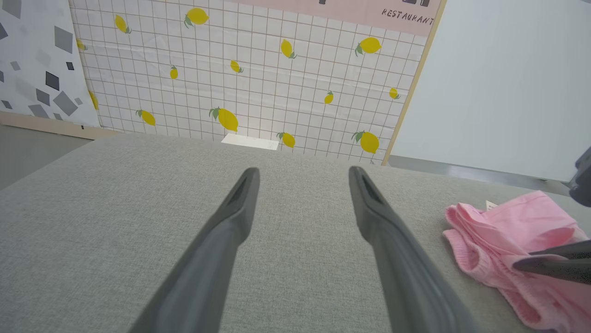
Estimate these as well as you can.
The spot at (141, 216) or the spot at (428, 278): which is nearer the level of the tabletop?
The spot at (141, 216) is lower.
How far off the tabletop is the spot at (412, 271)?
Its height is 14.5 cm.
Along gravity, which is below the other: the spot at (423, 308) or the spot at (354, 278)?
It's the spot at (354, 278).
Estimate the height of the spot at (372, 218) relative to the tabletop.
It's 14.3 cm up.
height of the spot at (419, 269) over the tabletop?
Its height is 14.6 cm.
